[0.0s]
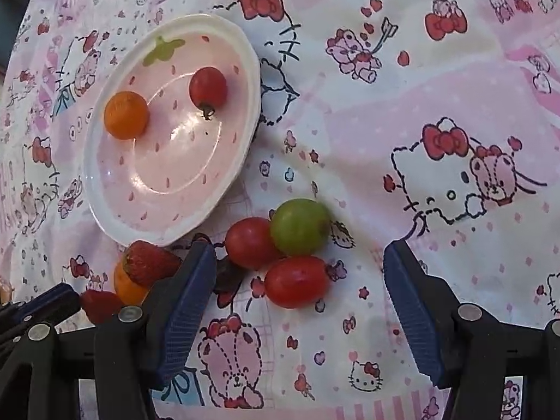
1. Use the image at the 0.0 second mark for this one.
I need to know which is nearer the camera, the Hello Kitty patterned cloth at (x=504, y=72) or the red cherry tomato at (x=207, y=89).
the Hello Kitty patterned cloth
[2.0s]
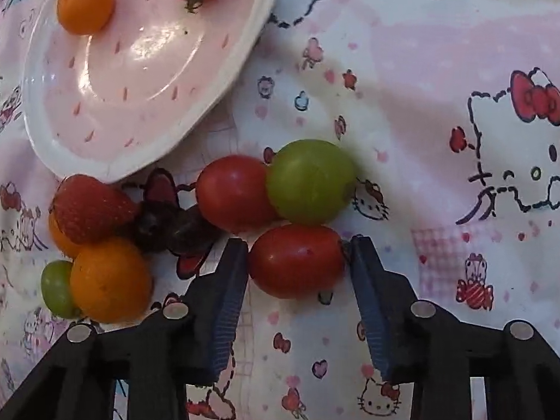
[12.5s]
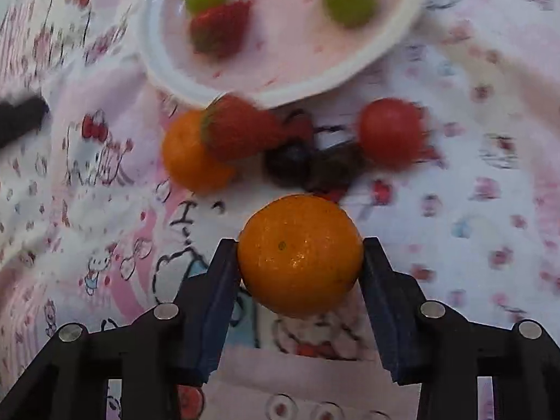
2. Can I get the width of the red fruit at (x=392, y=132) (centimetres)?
about 3.2 cm
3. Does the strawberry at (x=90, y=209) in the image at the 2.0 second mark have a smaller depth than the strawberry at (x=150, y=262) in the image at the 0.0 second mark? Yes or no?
yes
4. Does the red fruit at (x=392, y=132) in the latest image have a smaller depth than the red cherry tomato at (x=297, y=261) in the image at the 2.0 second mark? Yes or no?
no
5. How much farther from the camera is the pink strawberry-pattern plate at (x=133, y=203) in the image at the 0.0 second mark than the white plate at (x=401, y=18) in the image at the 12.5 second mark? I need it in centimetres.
11.1 cm
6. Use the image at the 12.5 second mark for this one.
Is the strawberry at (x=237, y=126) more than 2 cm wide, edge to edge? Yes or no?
yes
